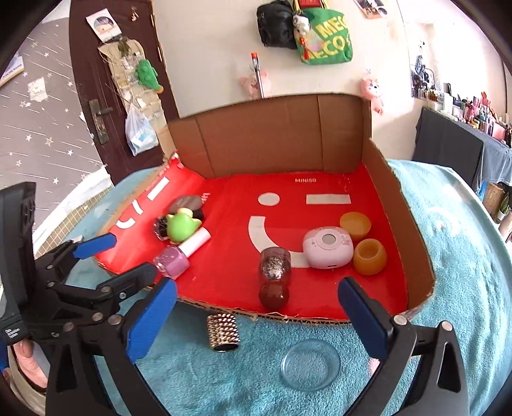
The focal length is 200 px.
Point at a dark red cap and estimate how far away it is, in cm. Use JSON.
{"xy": [275, 272], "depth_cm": 16.7}
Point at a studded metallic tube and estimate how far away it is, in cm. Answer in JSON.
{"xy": [223, 333], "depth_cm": 13.7}
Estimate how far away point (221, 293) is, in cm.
18.6
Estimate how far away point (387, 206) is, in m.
0.178
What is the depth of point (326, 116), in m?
0.250
